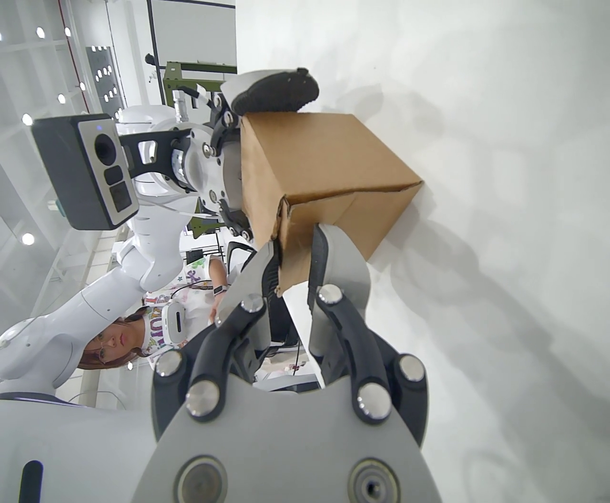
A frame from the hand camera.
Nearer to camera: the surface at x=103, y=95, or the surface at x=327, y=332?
surface at x=327, y=332
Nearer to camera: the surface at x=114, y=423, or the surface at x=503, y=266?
surface at x=503, y=266
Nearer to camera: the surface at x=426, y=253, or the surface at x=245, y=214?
surface at x=426, y=253
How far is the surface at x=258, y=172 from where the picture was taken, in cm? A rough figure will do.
13
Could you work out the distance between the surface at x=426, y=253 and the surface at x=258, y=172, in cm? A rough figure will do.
11
